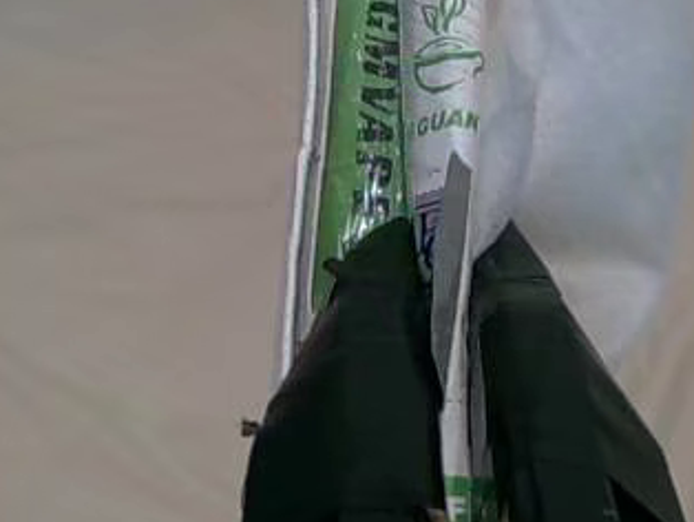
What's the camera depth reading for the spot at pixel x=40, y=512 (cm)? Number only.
47.9
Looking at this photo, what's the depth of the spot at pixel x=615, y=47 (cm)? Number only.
10.3
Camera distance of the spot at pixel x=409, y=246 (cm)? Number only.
9.3
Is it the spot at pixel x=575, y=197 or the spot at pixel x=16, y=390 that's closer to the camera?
spot at pixel x=575, y=197
